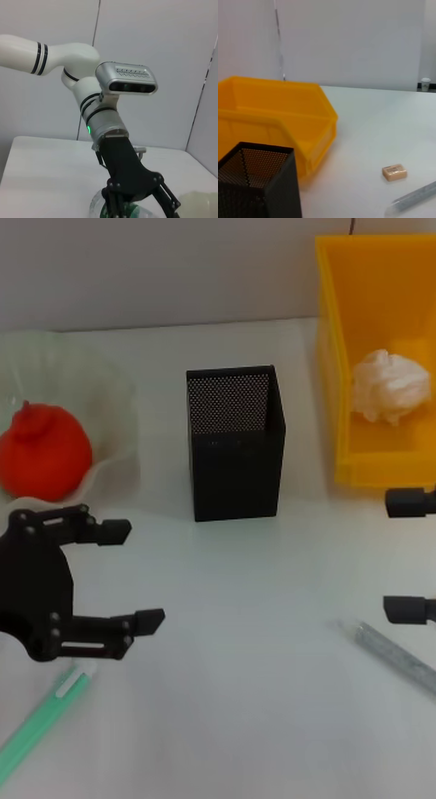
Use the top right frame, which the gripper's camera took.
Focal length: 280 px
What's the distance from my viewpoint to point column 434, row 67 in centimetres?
roughly 263.4 centimetres
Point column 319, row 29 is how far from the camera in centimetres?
roughly 78.6 centimetres
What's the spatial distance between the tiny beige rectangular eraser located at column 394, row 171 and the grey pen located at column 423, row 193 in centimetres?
roughly 5.6 centimetres
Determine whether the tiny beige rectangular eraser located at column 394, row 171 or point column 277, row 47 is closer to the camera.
the tiny beige rectangular eraser located at column 394, row 171
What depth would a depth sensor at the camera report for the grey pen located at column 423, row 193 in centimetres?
roughly 38.4 centimetres
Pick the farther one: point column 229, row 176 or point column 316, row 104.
point column 316, row 104
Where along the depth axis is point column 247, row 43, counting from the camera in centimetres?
roughly 67.1 centimetres
